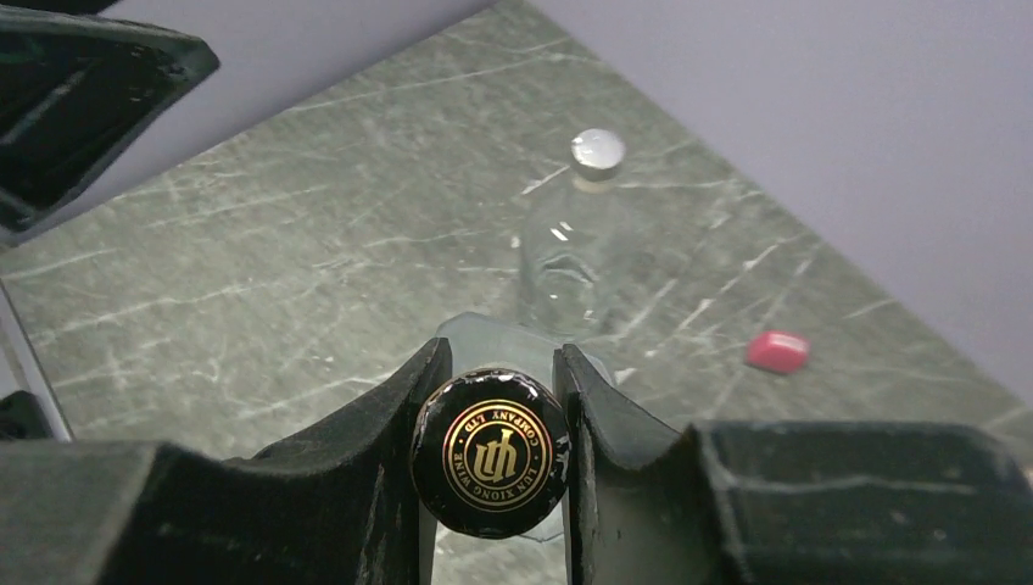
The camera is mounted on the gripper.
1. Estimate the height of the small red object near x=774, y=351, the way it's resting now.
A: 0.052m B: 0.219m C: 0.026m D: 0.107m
A
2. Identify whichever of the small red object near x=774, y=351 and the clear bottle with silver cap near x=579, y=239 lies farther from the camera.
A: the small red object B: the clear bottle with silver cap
A
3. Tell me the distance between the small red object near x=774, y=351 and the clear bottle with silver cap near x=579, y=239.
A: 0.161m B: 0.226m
B
